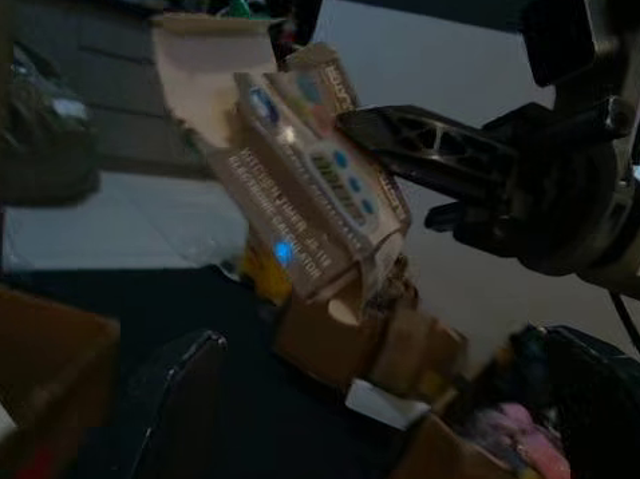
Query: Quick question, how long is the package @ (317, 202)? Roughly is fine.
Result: Roughly 11 centimetres.
